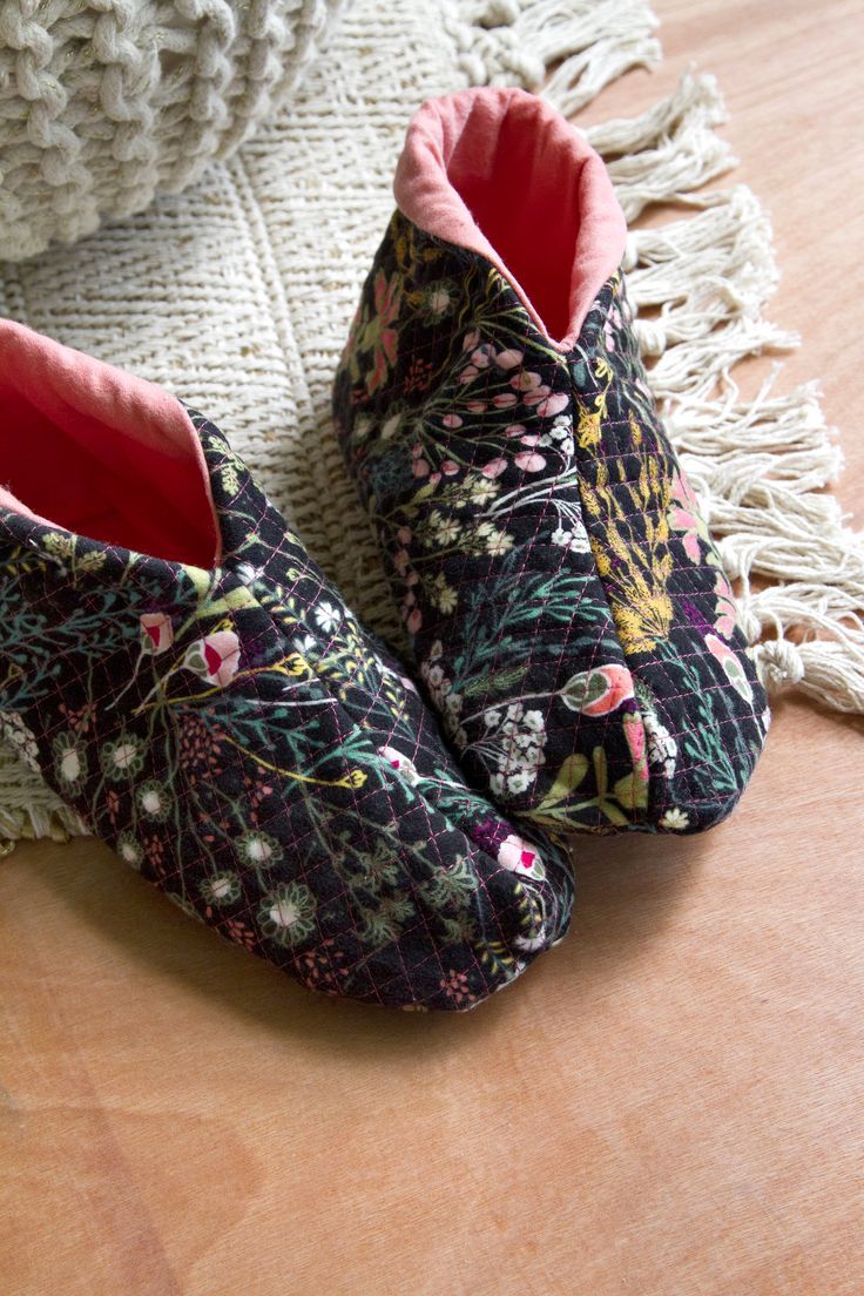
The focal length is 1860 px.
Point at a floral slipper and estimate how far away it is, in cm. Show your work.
Position in the image: (541, 487)
Edge pixels: (438, 103), (629, 824)
Apparent size = sqrt((629 - 438)**2 + (824 - 103)**2) = 746 px
Real size ~ 22.0 cm
Distance from the camera = focal length * real size / apparent size = 1860 * 22.0 / 746 = 54.9 cm
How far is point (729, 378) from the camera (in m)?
0.643
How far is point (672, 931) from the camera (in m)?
0.555
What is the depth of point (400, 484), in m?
0.568
